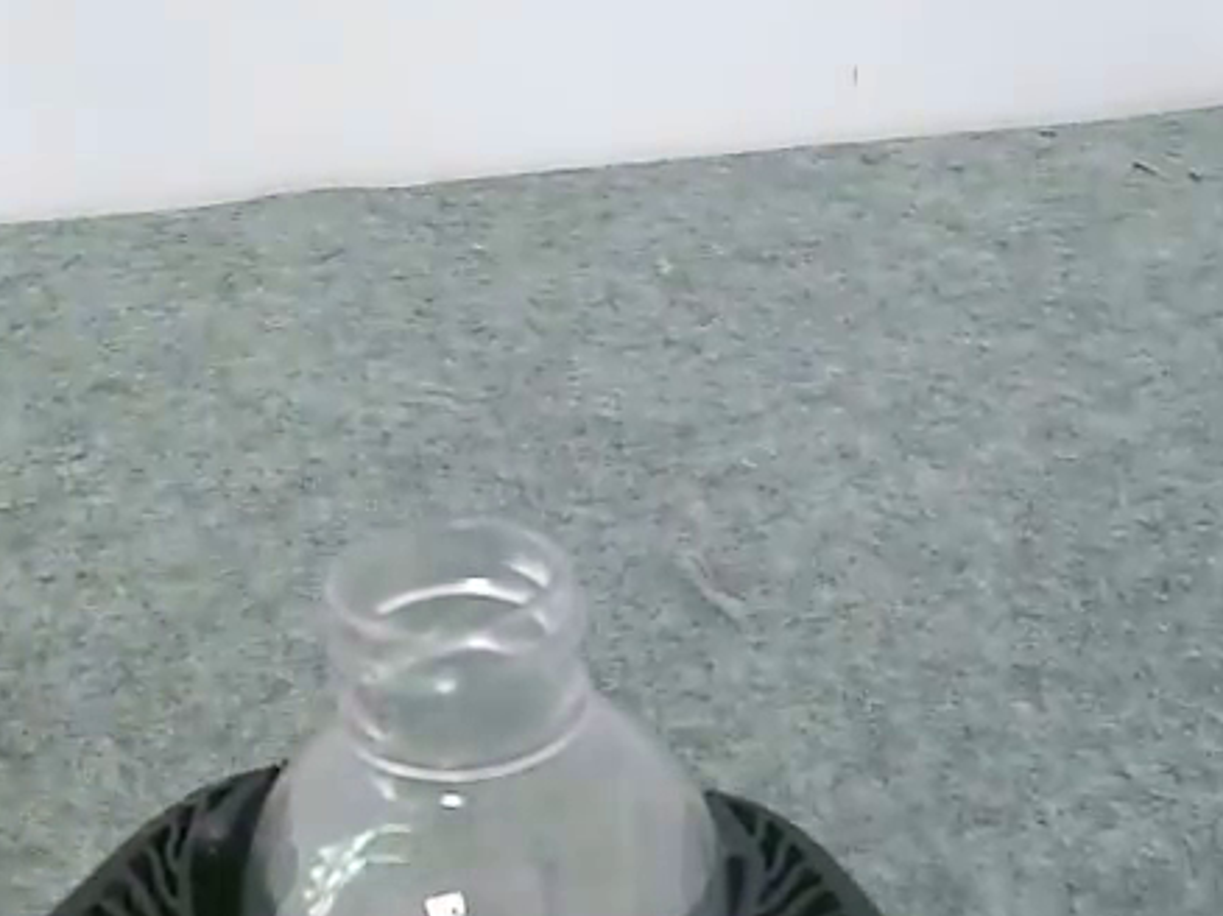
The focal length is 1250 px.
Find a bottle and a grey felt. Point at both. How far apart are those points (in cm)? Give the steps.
Bottle: at (481, 903), depth ≈ 10.7 cm
Grey felt: at (945, 459), depth ≈ 33.2 cm
Gap in the image plane ≈ 13.1 cm
Depth gap = 33.2 − 10.7 = 22.5 cm
Distance = √(gap in the image plane² + depth gap²) = √(13.1² + 22.5²) = 26.0 cm
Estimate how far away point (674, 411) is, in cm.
34.4
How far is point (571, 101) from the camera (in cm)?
41.7
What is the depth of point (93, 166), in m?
0.401
